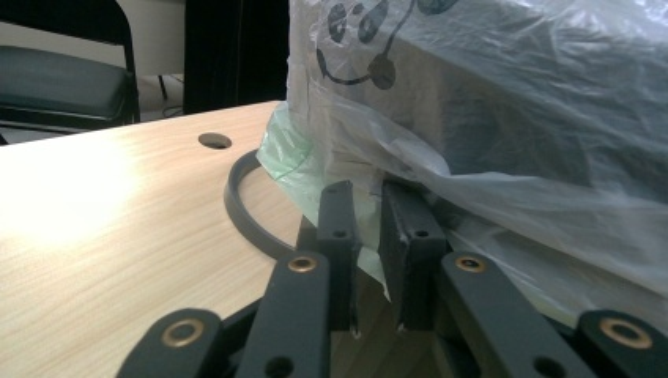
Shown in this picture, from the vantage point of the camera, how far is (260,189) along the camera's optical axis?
0.45m

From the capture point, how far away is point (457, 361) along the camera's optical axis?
2.62 inches

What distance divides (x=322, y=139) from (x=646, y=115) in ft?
0.34

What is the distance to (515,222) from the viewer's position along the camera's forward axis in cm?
8.5

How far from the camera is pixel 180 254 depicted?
0.33 m

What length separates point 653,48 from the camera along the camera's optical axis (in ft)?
0.23

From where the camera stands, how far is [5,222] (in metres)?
0.30

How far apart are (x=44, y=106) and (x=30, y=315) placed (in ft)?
2.91

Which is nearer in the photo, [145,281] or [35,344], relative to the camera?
[35,344]

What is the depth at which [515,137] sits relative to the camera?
8.5 centimetres

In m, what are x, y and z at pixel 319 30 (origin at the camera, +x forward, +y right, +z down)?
(0.126, -0.006, -0.059)

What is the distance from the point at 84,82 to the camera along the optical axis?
1.01m

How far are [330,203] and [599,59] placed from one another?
72 mm

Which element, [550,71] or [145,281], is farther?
[145,281]

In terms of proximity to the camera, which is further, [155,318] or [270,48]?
[270,48]

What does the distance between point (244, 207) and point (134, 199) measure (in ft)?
0.39

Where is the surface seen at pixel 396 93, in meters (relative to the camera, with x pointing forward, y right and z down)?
(0.101, 0.018, -0.028)
